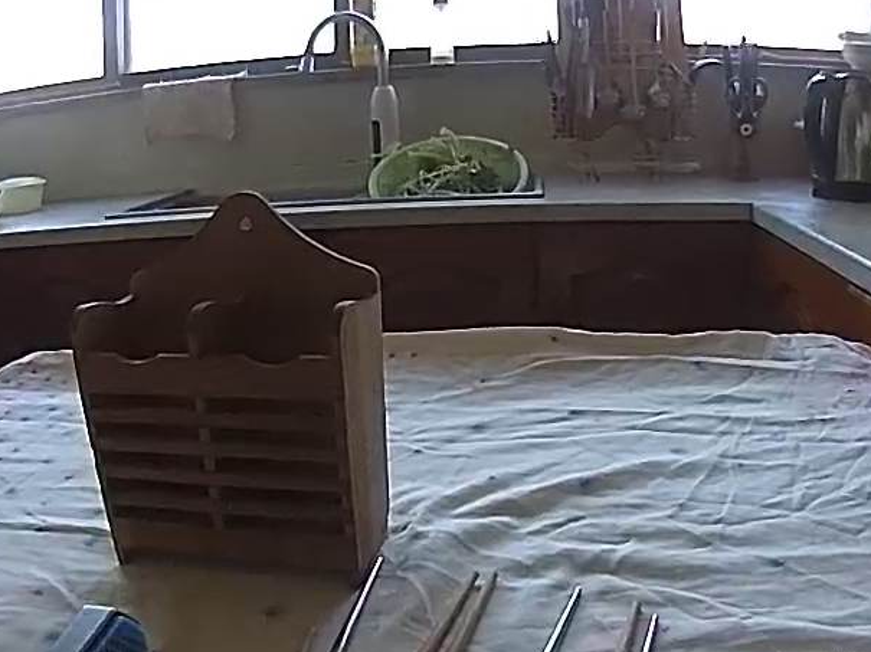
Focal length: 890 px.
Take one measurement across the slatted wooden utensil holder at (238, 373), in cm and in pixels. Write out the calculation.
True span: about 18.7 cm
Edges: (223, 202), (236, 565)
Span in pixels = sqrt((236 - 223)^2 + (565 - 202)^2) = 363 px
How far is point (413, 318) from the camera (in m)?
1.478
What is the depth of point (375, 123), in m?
1.784
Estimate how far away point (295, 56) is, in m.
2.055
